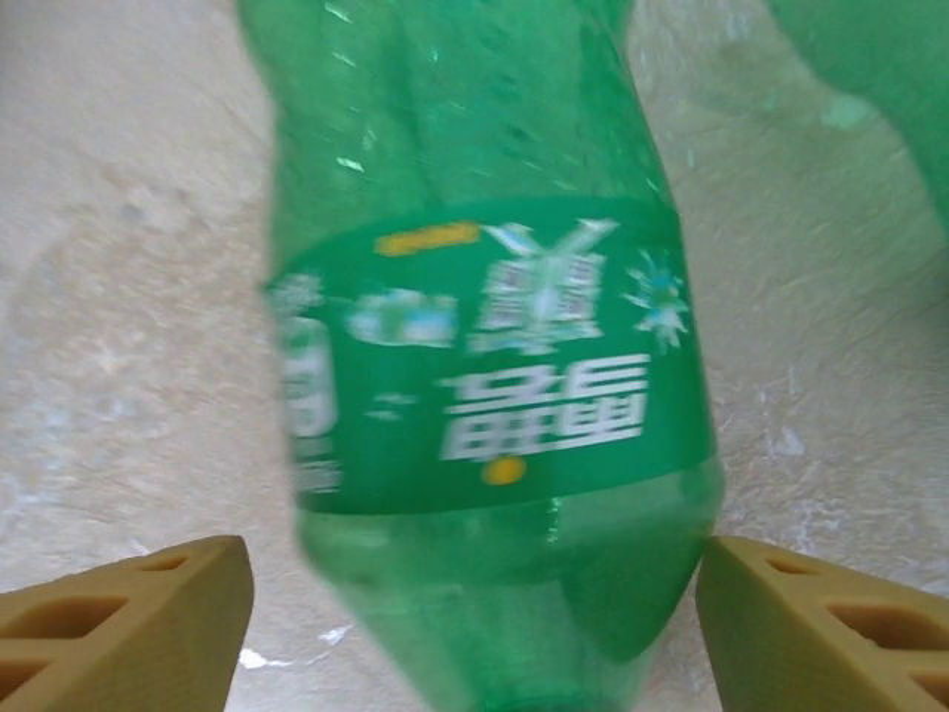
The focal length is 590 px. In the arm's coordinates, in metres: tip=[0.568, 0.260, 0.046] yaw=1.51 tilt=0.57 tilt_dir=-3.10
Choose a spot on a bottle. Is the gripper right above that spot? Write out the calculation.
Bottle: at (501, 433)
Where the gripper would land: (475, 563)
Error right in the picture: about 0.005 m
Error up in the picture: about 0.021 m
Picture right, in the arm's axes = (cos(yaw), sin(yaw)) = (cos(1.51), sin(1.51)) = (0.061, 0.998)
Picture up, in the arm's axes = (-sin(yaw), cos(yaw)) = (-0.998, 0.061)
Move = error right * picture right + error up * picture up = 0.005 * (0.061, 0.998) + 0.021 * (-0.998, 0.061) = (-0.021, 0.006) m
New position = tip + move = (0.568, 0.260) + (-0.021, 0.006) = (0.547, 0.266) m
Length of the move = sqrt((-0.021)^2 + 0.006^2) = 0.022 m
Lined up (within 0.02 m)? 0.022 >= 0.02, so no
